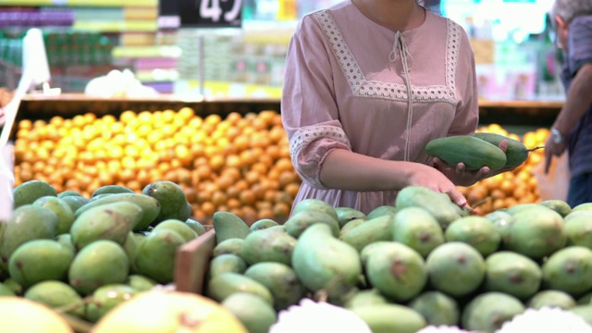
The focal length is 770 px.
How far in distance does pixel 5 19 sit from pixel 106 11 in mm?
1127

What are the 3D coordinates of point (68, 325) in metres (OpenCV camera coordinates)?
(-0.33, 0.23, 1.13)

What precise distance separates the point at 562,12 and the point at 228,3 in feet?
5.95

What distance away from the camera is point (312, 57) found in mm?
2131

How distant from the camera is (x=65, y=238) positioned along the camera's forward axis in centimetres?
136

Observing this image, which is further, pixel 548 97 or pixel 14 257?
pixel 548 97

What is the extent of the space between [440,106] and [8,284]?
1.32 m

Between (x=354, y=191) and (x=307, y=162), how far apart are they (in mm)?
152

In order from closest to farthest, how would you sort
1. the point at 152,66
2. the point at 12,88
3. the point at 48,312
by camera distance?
the point at 48,312, the point at 12,88, the point at 152,66

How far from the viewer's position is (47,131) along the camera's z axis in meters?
4.36

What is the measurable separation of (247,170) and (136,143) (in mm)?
662

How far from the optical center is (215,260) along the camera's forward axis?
4.42 feet

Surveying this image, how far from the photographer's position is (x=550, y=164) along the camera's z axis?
3973mm

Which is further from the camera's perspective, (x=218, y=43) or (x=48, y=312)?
(x=218, y=43)

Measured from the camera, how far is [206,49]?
668cm

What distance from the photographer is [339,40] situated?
218 centimetres

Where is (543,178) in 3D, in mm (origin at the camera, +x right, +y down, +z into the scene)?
(1290, 60, 4020)

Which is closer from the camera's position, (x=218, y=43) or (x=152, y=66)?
(x=218, y=43)

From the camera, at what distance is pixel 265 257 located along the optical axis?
4.34ft

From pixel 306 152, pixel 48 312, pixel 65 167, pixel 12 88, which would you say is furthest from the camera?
pixel 12 88

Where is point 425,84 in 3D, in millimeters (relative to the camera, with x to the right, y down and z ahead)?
(371, -233, 2199)

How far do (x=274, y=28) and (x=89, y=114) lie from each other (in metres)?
2.21

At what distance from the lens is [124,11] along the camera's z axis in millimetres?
8133
